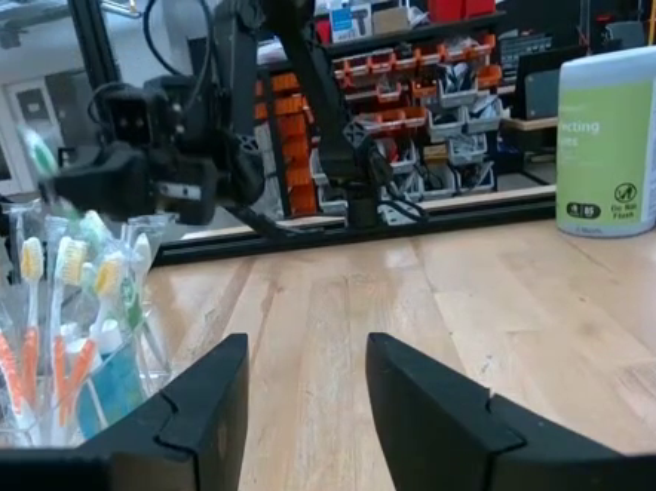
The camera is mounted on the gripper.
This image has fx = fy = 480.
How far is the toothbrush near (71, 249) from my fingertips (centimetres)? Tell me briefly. 24.3cm in a straight line.
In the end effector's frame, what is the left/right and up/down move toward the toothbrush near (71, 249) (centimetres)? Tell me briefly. You'd move 13.3cm to the left and 4.2cm down.
